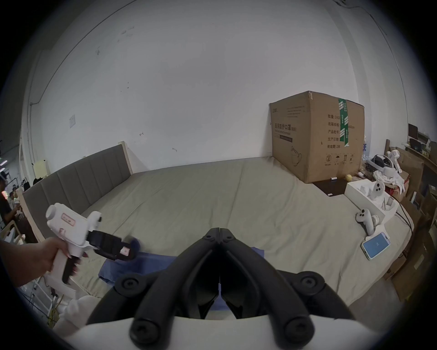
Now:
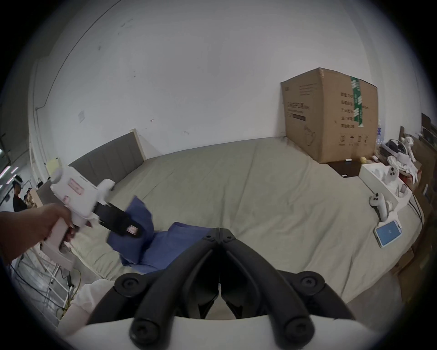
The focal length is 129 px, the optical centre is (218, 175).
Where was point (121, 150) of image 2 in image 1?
[108, 162]
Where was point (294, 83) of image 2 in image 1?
[283, 105]
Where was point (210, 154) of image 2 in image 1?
[198, 172]
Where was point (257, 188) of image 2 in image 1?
[244, 210]
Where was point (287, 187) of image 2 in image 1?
[274, 208]
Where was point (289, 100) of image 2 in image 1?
[277, 121]
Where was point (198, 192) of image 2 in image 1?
[185, 212]
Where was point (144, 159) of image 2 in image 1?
[131, 173]
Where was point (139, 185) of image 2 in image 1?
[125, 200]
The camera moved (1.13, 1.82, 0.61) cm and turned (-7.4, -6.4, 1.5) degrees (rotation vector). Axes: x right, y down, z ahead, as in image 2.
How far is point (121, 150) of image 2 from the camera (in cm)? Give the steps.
In image 1: (108, 162)
Lens distortion: too large to triangulate
Estimated depth ≈ 99.3 cm
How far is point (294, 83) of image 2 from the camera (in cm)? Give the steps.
In image 1: (283, 105)
Lens distortion: too large to triangulate
Estimated depth ≈ 63.7 cm
